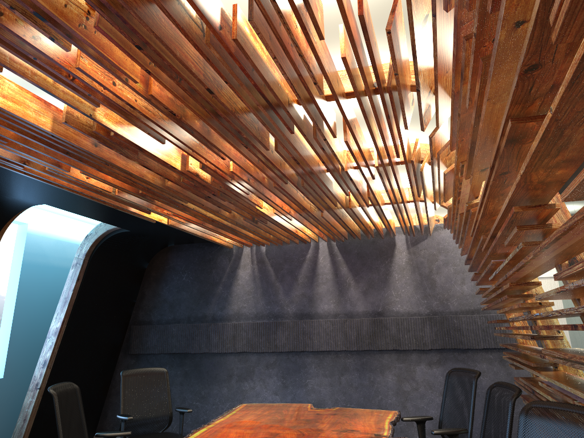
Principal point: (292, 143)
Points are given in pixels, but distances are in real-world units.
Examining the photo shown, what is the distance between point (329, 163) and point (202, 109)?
5.05 ft

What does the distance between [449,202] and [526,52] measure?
494 cm

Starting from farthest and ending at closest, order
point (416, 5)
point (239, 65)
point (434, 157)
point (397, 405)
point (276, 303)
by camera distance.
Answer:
point (276, 303)
point (397, 405)
point (434, 157)
point (239, 65)
point (416, 5)

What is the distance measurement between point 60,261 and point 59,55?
6.95m

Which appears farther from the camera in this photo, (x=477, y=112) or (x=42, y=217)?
(x=42, y=217)

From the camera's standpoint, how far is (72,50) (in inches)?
108

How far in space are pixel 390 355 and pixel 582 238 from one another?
6033 millimetres

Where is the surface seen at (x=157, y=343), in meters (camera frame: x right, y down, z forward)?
(-2.23, 3.32, 8.31)

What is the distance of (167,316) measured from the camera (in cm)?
845

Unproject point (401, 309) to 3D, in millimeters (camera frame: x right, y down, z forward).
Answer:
(1633, 2482, 7478)

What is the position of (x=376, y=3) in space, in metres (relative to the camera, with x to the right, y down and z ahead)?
(0.55, -0.92, 3.27)

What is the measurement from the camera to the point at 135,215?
595 cm

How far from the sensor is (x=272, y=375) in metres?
7.67

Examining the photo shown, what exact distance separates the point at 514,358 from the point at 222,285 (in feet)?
15.9

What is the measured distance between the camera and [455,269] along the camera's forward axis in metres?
7.46

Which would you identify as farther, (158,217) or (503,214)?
(158,217)

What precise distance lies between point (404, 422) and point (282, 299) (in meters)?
2.45

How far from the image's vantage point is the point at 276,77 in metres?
3.07

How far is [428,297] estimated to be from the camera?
7429mm

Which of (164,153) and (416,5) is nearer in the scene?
(416,5)

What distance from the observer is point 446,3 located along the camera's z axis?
2.01 metres

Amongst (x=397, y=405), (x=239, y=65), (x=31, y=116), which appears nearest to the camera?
(x=239, y=65)

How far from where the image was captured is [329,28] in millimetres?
3518
